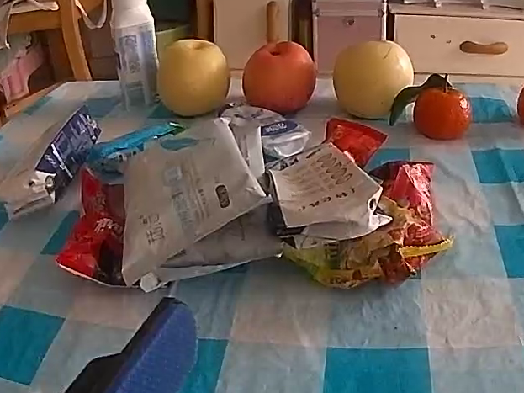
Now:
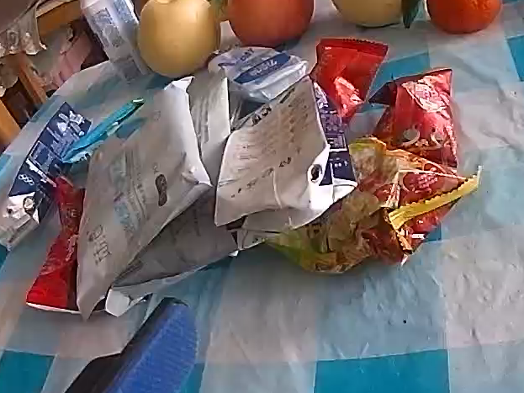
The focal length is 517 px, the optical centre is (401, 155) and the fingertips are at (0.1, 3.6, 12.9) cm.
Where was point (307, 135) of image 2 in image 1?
[355, 181]
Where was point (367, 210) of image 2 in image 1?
[383, 243]
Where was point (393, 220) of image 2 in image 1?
[401, 253]
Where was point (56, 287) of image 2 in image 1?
[83, 257]
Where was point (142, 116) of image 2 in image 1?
[192, 138]
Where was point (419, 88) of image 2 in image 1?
[413, 171]
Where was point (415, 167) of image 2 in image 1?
[417, 222]
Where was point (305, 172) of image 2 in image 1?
[365, 202]
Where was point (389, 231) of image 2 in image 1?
[399, 259]
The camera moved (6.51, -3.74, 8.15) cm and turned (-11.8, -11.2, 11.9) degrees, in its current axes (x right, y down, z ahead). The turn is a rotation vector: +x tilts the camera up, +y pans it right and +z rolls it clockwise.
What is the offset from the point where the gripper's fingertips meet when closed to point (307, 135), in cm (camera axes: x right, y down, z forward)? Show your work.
Same point in image 1: (355, 181)
Lens distortion: small
With the camera's turn undone = (355, 181) rotated by (11.8, 11.2, -11.9) degrees = (451, 73)
Disparity in x = 451 − 307 = 144 px
Pixels from centre = 451 − 401 = 50 px
Depth = (focal length × move right − pixels from centre × move ahead) / disparity = (517 × 6.51 − 50 × 8.15) / 144 = (3365.67 − 407.5) / 144 = 2958.17 / 144 = 20.5 cm
Right of the camera = (x − centre x) × depth / focal length = (307 − 401) × 20.5 / 517 = -3.7 cm
Down from the camera = (y − centre y) × depth / focal length = (135 − 155) × 20.5 / 517 = -0.8 cm
Offset = (right, down, depth) − fingertips = (-3.7, -0.8, 20.5) − (0.1, 3.6, 12.9) = (-3.8, -4.4, 7.6) cm
Between the fingers? no
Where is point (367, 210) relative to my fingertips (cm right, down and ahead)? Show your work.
Same point in image 1: (383, 243)
Lens distortion: small
With the camera's turn undone = (383, 243) rotated by (11.8, 11.2, -11.9) degrees = (492, 128)
Disparity in x = 492 − 367 = 125 px
Pixels from centre = 492 − 401 = 91 px
Depth = (focal length × move right − pixels from centre × move ahead) / disparity = (517 × 6.51 − 91 × 8.15) / 125 = (3365.67 − 741.65) / 125 = 2624.02 / 125 = 21.0 cm
Right of the camera = (x − centre x) × depth / focal length = (367 − 401) × 21.0 / 517 = -1.4 cm
Down from the camera = (y − centre y) × depth / focal length = (210 − 155) × 21.0 / 517 = 2.2 cm
Offset = (right, down, depth) − fingertips = (-1.4, 2.2, 21.0) − (0.1, 3.6, 12.9) = (-1.5, -1.4, 8.1) cm
Between the fingers? no
